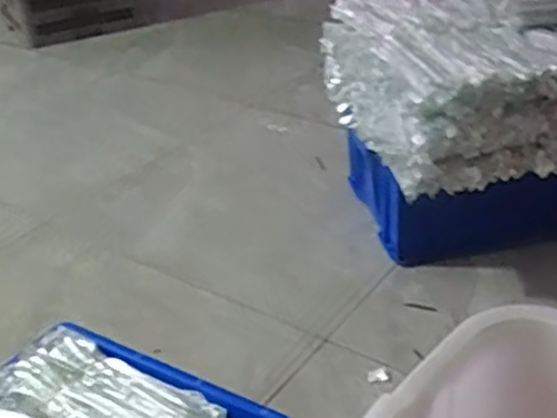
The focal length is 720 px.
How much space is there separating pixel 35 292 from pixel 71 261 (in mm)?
108

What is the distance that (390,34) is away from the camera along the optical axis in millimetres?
1429

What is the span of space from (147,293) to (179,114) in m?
0.791

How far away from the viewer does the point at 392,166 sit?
4.360ft

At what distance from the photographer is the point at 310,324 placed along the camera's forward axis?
1375 mm

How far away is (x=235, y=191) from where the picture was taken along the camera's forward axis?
175.8cm

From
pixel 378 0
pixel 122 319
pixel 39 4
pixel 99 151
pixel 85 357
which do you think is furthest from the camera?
pixel 39 4

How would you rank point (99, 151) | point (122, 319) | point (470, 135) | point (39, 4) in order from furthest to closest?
point (39, 4), point (99, 151), point (122, 319), point (470, 135)

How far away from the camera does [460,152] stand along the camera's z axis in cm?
126.4

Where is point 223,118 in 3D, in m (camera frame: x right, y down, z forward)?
(-0.156, -0.256, 2.058)

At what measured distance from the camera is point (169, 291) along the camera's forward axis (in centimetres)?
147.0

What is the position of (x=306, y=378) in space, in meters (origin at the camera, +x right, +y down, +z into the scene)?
(0.049, 0.298, 1.264)

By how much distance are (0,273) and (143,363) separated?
0.742 m

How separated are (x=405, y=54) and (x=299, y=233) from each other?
18.29 inches

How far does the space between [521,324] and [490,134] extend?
2.100ft

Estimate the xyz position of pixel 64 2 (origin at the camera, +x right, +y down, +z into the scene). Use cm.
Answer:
(-72.8, -70.2, 252.0)

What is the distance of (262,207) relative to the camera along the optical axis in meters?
1.672

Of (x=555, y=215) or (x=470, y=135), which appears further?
(x=555, y=215)

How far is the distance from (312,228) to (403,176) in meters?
0.342

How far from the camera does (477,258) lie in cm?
149.1

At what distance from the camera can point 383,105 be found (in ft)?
4.550

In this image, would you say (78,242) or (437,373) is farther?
(78,242)
